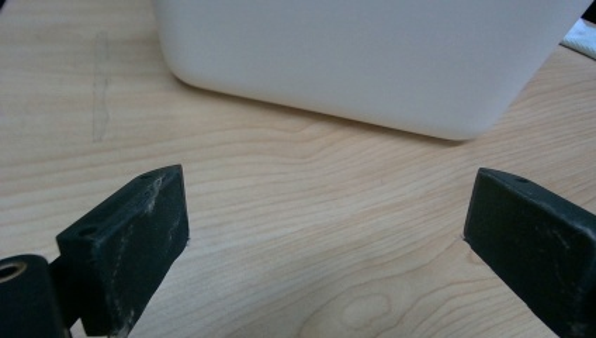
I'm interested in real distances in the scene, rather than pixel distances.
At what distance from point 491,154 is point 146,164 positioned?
233 mm

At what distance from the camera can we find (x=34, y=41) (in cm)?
24.7

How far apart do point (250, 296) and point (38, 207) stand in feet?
0.370

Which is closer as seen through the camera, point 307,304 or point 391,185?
point 307,304

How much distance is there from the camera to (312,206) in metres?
0.169

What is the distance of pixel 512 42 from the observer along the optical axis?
162 millimetres

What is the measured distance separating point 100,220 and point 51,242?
0.103 meters

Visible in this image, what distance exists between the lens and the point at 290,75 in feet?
0.643

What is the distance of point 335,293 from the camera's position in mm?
137

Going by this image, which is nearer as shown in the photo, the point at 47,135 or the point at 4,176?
the point at 4,176

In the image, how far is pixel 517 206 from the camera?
0.248ft

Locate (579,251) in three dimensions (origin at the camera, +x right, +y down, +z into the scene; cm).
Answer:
(5.7, 1.7, 6.2)

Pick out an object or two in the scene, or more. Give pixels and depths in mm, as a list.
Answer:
- bin (366, 64): 183 mm

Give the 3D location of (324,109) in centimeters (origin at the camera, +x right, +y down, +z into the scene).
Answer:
(1.8, -4.2, 21.1)

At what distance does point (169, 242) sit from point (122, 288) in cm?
2.0

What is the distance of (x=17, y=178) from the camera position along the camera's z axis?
0.156 m

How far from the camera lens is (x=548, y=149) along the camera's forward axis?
0.771 feet

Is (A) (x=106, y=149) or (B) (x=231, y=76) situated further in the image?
(B) (x=231, y=76)
